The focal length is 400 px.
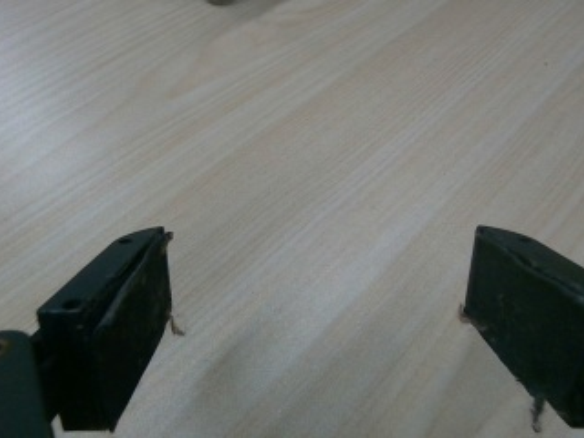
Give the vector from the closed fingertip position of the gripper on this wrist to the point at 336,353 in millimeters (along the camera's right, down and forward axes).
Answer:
(5, 35, 11)

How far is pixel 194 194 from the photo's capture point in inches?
6.34

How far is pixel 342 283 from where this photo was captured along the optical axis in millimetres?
137

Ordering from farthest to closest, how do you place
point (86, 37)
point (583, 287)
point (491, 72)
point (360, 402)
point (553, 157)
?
point (86, 37) → point (491, 72) → point (553, 157) → point (360, 402) → point (583, 287)

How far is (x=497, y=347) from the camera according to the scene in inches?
3.41

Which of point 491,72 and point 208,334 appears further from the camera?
point 491,72

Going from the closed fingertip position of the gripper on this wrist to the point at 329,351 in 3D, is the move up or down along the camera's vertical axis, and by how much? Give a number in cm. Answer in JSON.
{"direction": "down", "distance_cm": 3.4}

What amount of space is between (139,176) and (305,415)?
115 millimetres

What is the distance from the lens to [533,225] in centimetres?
14.7

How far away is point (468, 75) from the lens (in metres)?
0.195

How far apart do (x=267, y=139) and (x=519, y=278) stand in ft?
0.401

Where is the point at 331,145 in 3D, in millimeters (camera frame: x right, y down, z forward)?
(17, -32, 173)

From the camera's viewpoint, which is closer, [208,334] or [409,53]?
[208,334]

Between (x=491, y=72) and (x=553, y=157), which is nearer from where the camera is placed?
(x=553, y=157)

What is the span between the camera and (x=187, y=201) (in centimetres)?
15.9

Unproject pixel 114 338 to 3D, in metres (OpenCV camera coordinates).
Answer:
(-0.031, 0.021, 0.068)

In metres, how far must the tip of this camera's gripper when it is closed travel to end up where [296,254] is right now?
0.032

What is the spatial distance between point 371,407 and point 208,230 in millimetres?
83

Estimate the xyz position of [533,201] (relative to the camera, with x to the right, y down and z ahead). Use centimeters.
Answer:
(9.3, -0.7, 15.2)

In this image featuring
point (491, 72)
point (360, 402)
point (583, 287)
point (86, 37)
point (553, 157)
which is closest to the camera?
point (583, 287)

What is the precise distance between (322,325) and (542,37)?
0.645ft

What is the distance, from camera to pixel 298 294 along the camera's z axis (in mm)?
135

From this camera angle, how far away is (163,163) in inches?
6.73

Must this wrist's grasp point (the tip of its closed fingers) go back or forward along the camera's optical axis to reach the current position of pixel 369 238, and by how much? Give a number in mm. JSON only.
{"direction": "forward", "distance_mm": 33}

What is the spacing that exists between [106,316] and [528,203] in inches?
5.93

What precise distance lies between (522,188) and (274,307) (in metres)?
0.108

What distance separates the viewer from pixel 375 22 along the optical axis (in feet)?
0.732
